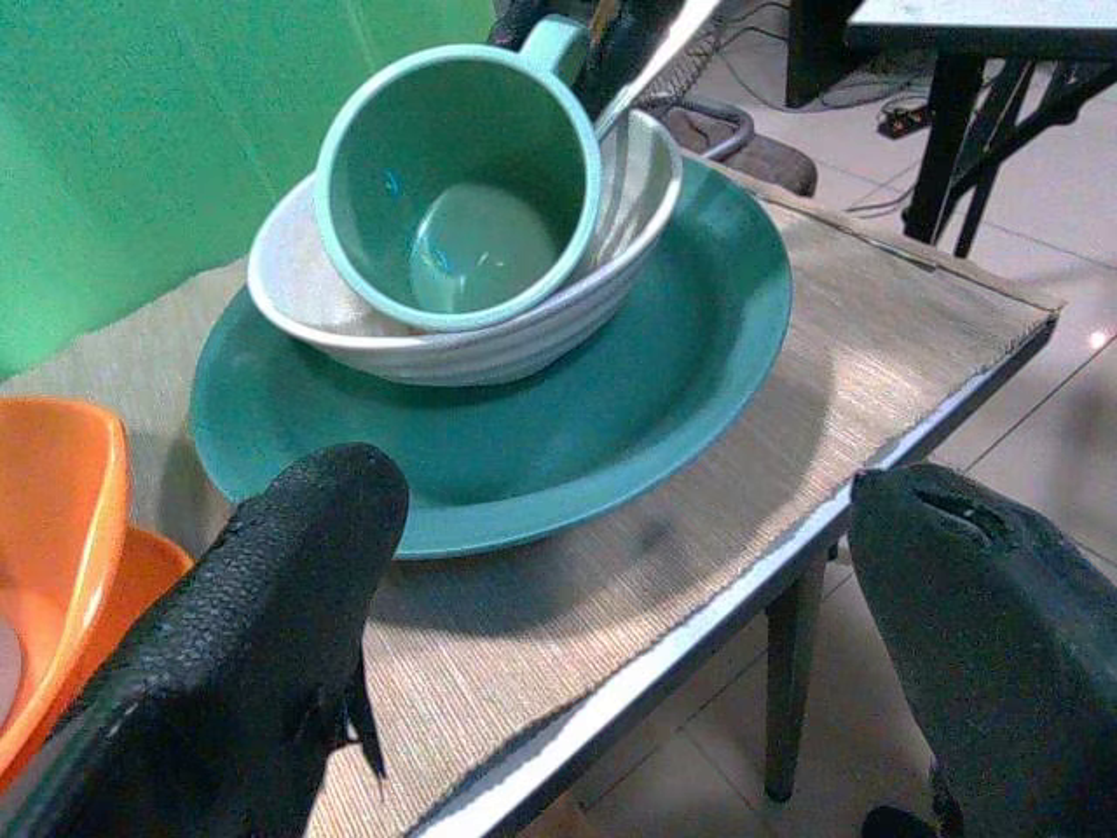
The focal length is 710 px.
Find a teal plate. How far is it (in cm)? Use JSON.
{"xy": [578, 419], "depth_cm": 25.2}
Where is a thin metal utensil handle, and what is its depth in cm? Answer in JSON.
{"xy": [650, 70], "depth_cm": 23.3}
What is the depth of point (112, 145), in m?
0.328
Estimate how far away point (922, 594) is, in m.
0.082
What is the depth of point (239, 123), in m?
0.354
